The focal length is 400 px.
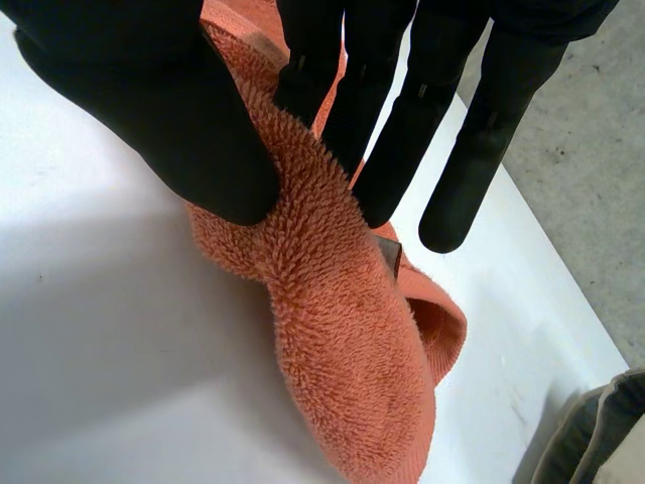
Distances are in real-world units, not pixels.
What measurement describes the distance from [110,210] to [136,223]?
0.01 metres

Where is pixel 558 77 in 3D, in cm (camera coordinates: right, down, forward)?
(34.6, -23.3, 56.8)

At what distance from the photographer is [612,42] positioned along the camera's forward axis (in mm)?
525

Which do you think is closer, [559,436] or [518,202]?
[559,436]

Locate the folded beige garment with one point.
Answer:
(595,444)

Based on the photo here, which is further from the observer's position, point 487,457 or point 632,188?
point 632,188

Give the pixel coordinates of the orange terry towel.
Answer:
(343, 344)

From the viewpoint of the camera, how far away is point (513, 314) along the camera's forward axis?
37.2cm

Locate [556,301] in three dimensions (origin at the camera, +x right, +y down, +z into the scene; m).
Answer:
(0.290, 0.077, 0.480)

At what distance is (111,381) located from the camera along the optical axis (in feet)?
0.43

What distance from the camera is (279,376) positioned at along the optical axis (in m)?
0.17

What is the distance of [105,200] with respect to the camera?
0.16 meters

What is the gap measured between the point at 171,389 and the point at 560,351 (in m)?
0.40

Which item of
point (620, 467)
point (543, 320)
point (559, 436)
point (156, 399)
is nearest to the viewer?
point (156, 399)

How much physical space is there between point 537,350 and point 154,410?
351 mm

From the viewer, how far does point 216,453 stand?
0.463ft

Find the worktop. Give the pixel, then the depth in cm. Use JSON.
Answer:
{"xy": [102, 353], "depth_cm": 13.5}

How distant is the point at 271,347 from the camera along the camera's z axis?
17.6 cm

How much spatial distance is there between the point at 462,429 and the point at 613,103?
20.46 inches

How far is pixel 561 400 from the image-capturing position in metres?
0.35
